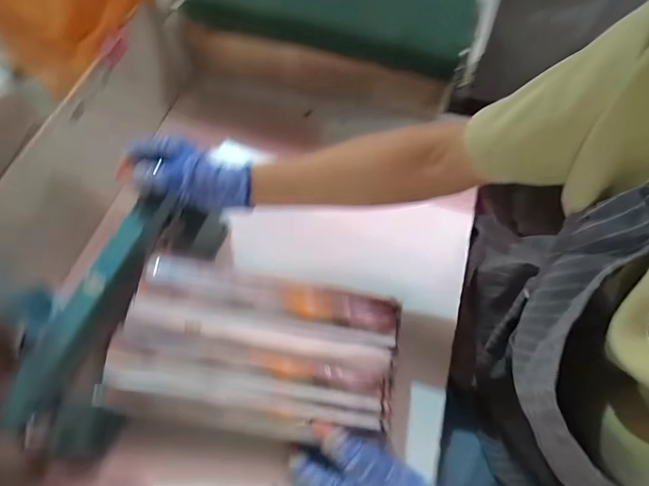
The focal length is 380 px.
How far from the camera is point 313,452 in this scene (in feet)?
1.224

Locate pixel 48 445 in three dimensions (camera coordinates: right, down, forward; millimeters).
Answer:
(-256, 188, 353)

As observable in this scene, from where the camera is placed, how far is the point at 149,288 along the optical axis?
378 mm

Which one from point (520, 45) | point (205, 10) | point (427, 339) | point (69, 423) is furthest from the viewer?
point (520, 45)

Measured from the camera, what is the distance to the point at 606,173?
0.753ft

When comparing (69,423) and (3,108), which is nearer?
(69,423)

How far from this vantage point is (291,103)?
2.016 feet

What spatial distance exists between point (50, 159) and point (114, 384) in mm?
302

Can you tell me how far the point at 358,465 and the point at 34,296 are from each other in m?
0.388

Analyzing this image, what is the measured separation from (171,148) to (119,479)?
33.9 centimetres

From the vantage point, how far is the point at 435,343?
0.454 m

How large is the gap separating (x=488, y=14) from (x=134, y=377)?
0.561 metres

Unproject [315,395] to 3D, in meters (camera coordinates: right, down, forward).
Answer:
(-0.008, 0.149, 0.370)

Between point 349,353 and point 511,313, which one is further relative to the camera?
point 511,313

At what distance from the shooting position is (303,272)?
0.540 m

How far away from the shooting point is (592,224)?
0.244m

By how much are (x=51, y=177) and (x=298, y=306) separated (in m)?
0.361

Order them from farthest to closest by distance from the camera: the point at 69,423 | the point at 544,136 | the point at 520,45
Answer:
the point at 520,45 → the point at 69,423 → the point at 544,136

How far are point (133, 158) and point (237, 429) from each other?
0.953 ft

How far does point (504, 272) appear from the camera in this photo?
50.4 cm

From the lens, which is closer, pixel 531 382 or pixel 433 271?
pixel 531 382

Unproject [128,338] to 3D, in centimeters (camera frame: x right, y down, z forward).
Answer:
(-18.8, 9.2, 36.5)

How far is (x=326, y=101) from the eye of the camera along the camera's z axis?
1.961 feet
